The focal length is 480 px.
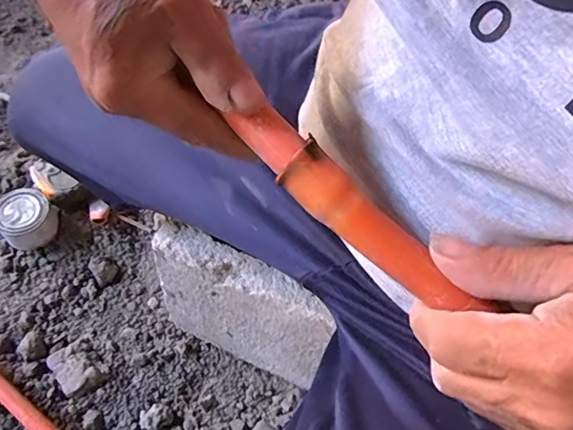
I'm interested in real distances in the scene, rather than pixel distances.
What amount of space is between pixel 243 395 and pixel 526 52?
1.646 feet

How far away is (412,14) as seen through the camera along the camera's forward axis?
0.640ft

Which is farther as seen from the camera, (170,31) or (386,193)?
(386,193)

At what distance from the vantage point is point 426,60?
193 millimetres

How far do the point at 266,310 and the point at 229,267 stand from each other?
0.185 ft

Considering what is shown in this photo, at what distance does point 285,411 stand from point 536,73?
484 mm

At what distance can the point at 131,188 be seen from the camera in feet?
1.239

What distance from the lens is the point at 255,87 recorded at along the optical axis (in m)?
0.207

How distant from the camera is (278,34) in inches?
15.36

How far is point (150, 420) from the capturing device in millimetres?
546

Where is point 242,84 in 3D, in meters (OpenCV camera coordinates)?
(-0.019, -0.055, 0.205)

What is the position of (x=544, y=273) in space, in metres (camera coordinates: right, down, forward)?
(0.099, 0.023, 0.191)

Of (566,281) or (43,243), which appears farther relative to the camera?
(43,243)

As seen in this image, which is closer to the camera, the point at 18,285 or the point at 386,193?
the point at 386,193

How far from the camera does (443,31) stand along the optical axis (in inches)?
7.57

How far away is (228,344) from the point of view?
57.2cm

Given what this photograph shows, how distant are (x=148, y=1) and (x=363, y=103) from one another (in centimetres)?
10.4

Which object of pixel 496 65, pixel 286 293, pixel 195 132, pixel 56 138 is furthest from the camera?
pixel 286 293

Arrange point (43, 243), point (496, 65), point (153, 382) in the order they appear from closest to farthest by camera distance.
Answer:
point (496, 65) → point (153, 382) → point (43, 243)

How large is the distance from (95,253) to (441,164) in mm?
559

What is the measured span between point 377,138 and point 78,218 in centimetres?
56.5

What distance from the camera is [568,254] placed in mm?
190

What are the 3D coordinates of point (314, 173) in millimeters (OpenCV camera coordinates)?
(12, -18, 206)
